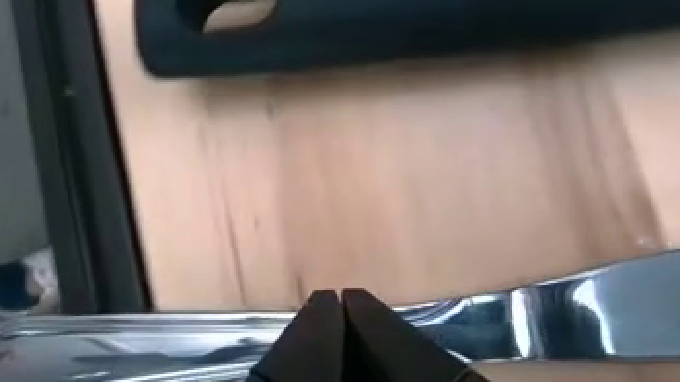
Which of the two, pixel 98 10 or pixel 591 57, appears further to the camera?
pixel 98 10

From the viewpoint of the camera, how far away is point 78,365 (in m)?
0.128

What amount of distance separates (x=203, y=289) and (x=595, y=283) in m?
0.072

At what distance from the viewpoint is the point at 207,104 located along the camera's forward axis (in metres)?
0.132

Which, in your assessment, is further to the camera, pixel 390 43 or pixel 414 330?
pixel 390 43

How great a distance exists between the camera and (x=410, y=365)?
7.6 cm

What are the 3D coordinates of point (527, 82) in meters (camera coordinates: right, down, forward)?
(0.034, -0.020, 0.118)

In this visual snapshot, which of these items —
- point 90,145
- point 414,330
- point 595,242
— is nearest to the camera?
point 414,330

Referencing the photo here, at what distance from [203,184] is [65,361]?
0.157 ft

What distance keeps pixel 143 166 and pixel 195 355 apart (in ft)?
0.137

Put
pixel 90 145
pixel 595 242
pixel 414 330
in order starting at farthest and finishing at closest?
pixel 90 145 > pixel 595 242 > pixel 414 330

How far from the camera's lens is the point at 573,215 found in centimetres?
11.3

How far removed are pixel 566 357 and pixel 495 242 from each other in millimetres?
22

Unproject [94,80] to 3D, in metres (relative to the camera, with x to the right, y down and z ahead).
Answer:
(-0.055, -0.025, 0.139)

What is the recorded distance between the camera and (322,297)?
0.333 ft

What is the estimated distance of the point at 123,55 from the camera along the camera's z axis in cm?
13.9

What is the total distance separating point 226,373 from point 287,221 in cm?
3.2

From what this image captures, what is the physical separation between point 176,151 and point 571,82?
3.09 inches

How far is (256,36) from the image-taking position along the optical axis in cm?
11.6

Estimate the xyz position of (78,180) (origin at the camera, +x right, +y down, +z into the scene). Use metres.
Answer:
(-0.058, -0.002, 0.136)

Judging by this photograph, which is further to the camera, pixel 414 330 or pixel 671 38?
pixel 671 38

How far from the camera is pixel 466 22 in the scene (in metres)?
0.111

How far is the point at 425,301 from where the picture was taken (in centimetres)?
11.6
